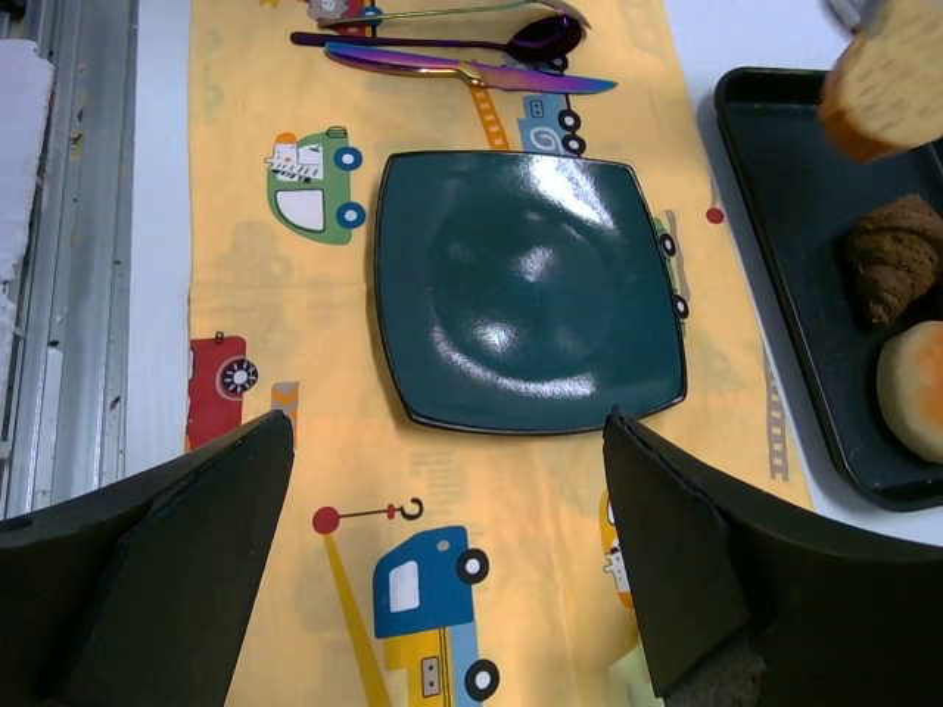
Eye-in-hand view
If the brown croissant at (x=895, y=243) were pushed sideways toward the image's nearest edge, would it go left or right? right
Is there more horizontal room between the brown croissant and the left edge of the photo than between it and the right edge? yes
